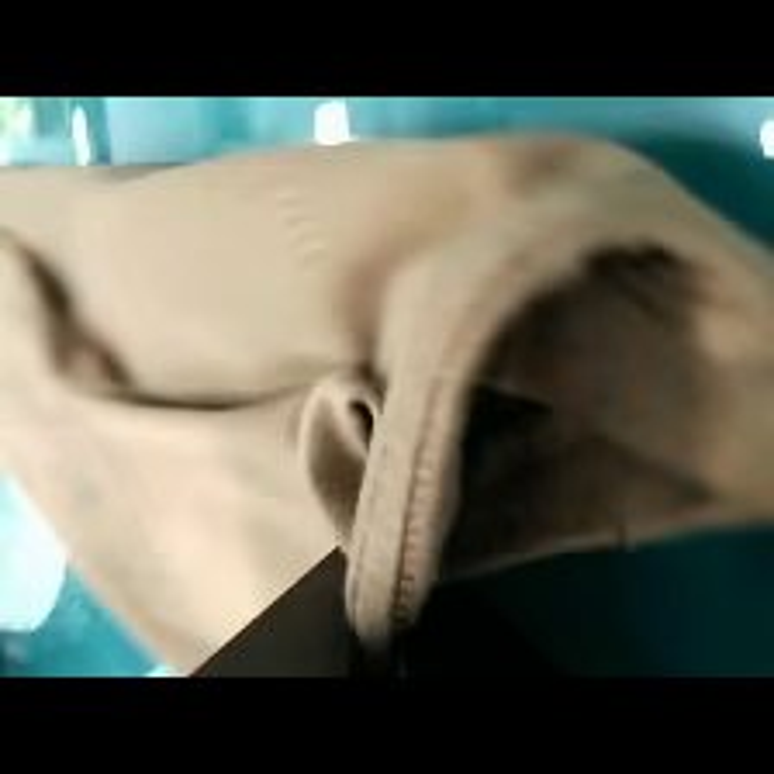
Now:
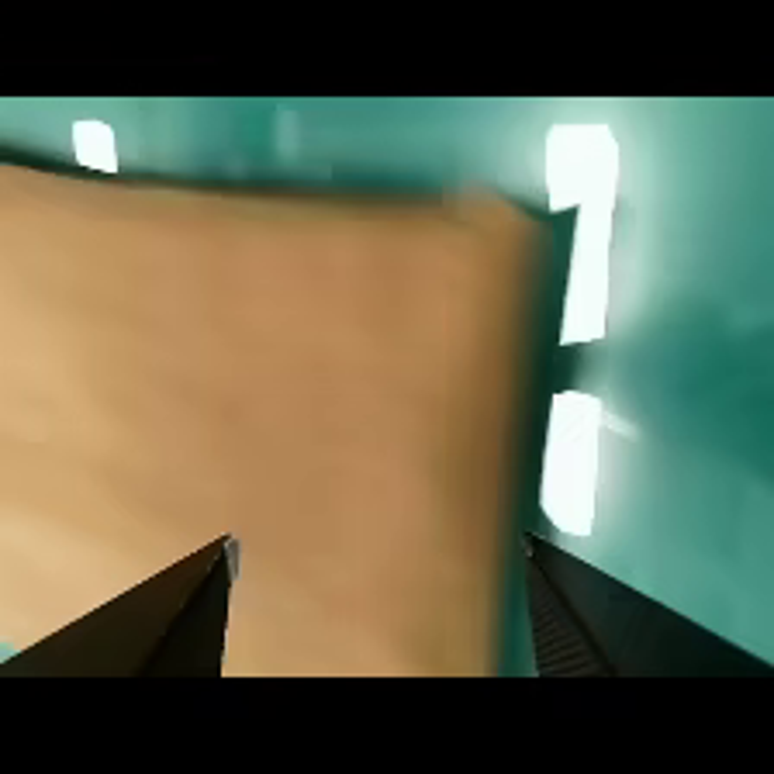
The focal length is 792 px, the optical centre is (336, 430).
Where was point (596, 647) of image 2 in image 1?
on the gripper
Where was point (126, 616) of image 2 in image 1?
on the gripper
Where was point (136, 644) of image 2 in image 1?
on the gripper
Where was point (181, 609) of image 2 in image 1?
on the gripper
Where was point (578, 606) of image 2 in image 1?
on the gripper
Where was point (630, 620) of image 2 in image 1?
on the gripper
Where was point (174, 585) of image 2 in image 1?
on the gripper
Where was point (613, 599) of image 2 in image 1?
on the gripper
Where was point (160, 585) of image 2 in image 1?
on the gripper
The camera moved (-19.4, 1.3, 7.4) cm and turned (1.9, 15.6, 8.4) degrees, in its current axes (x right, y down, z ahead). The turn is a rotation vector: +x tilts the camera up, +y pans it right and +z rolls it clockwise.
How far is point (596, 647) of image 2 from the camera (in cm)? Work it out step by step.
Same point in image 1: it moves with the camera, so can't triangulate
Estimated depth ~ 12.6 cm
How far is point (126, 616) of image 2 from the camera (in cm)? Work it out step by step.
Same point in image 1: it moves with the camera, so can't triangulate
Estimated depth ~ 12.7 cm
